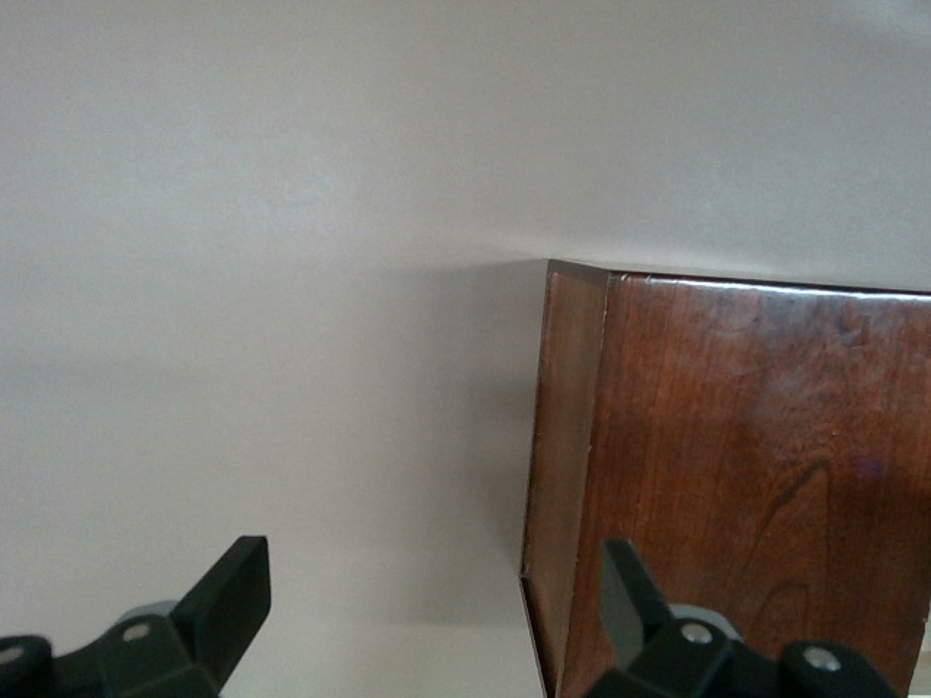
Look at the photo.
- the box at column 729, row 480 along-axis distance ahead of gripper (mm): 203
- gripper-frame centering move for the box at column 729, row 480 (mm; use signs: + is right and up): 181, -38
